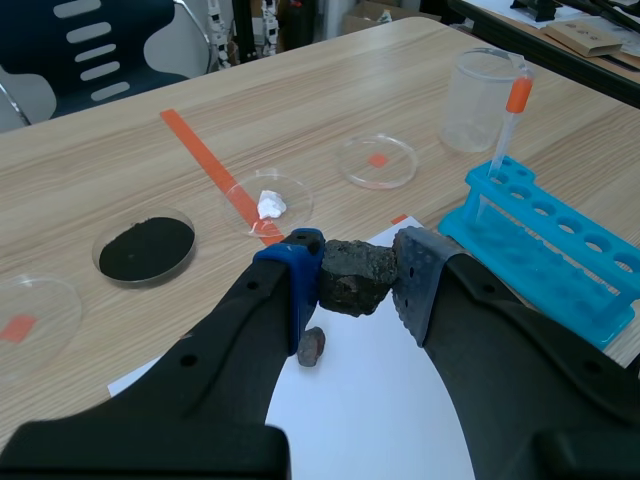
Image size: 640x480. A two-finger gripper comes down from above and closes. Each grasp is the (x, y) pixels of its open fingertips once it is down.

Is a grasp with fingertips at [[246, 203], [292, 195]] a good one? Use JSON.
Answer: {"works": true}

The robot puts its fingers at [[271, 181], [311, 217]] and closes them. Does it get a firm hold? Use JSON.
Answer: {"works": false, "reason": "misses"}

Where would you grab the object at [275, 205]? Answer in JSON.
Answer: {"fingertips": [[248, 208], [296, 209]]}

